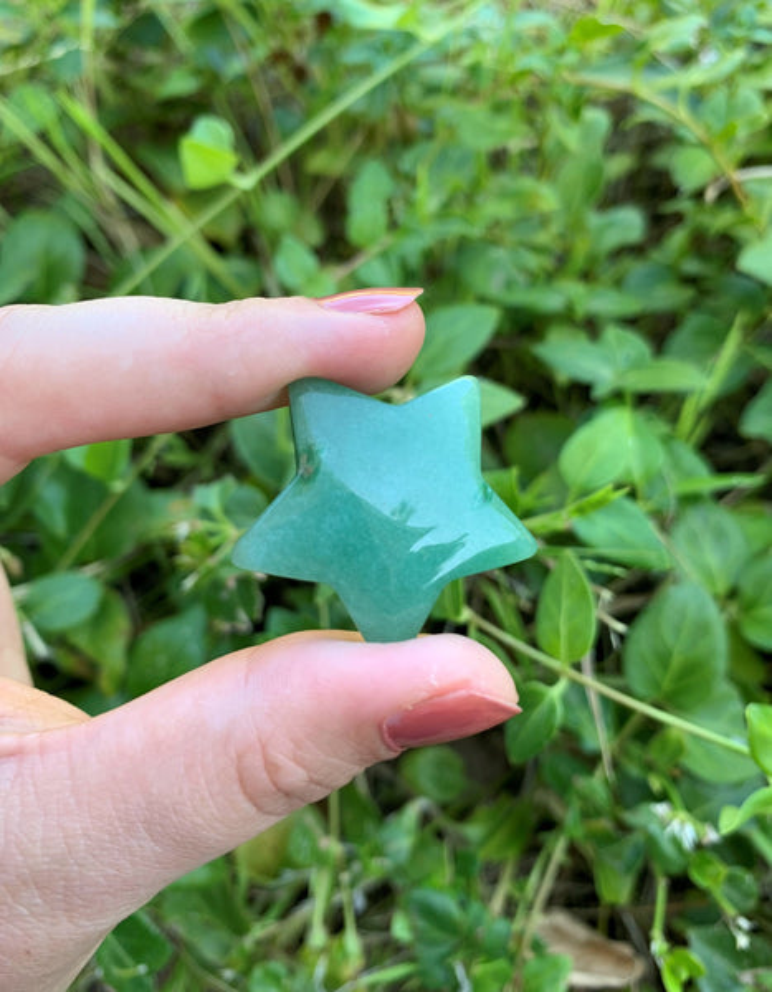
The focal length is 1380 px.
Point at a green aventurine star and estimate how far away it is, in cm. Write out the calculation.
Pixel: (386, 503)
Opposite edges: (243, 536), (488, 486)
Size in the image = √((488 − 243)² + (536 − 486)²) = 250 px
True size ≈ 3.0 cm
Depth = focal length × true size ÷ size in the image = 1380 × 3.0 ÷ 250 = 16.6 cm
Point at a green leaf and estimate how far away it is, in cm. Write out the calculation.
Pixel: (676, 647)
Opposite edges: (662, 701), (693, 584)
Size in the image = √((693 − 662)² + (701 − 584)²) = 121 px
True size ≈ 1.8 cm
Depth = focal length × true size ÷ size in the image = 1380 × 1.8 ÷ 121 = 20.5 cm
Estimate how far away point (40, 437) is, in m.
0.189
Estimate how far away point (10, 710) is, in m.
0.170
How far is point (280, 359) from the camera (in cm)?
17.9
